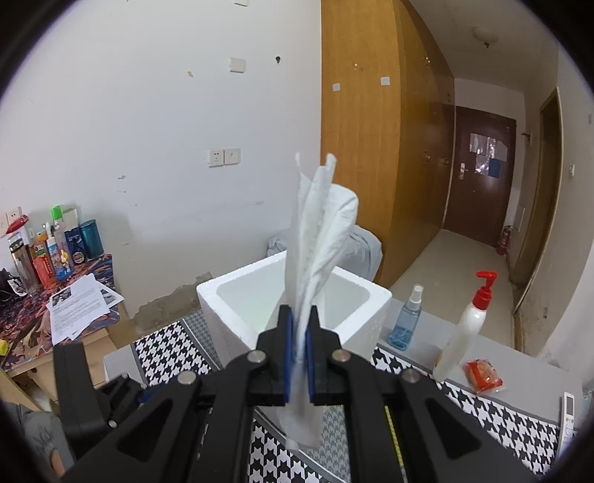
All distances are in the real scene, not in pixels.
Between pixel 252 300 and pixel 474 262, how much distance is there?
2.899m

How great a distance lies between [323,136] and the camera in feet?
4.765

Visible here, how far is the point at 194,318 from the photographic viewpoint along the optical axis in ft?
1.422

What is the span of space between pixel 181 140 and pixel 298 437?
1.121 m

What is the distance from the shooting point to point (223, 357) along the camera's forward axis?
0.282 metres

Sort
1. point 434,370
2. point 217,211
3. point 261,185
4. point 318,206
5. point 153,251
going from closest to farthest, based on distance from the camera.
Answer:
1. point 318,206
2. point 434,370
3. point 153,251
4. point 217,211
5. point 261,185

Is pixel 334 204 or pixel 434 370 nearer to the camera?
pixel 334 204

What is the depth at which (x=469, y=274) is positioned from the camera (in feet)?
6.353

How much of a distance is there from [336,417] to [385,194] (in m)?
1.289

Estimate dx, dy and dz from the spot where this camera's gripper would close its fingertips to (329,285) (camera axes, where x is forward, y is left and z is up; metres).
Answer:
(0.185, -0.044, -0.009)

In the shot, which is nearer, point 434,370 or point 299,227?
point 299,227

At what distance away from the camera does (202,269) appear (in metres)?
1.185

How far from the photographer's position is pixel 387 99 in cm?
103.5

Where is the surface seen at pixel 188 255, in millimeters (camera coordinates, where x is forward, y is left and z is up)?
(1092, 567, -11)

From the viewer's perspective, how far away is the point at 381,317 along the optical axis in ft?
0.837

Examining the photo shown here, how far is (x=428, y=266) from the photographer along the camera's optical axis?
211.9cm

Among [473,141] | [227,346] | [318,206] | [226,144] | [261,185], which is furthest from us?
[473,141]

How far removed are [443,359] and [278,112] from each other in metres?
1.381

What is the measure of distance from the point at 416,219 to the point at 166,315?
78.47 inches

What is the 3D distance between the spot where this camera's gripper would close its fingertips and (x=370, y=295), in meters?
0.153

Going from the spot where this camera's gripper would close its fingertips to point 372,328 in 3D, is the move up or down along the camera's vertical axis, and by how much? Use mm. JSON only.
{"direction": "down", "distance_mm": 51}

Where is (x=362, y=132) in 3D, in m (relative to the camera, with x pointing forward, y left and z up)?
(1.242, -0.408, 0.751)

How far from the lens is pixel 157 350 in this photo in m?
0.343

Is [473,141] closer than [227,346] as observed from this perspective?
No

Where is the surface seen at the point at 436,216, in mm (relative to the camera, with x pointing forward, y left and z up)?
(2519, -1787, 471)

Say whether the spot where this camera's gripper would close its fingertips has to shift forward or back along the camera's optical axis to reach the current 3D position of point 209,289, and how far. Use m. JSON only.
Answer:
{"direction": "forward", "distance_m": 0.131}

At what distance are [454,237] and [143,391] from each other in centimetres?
373.5
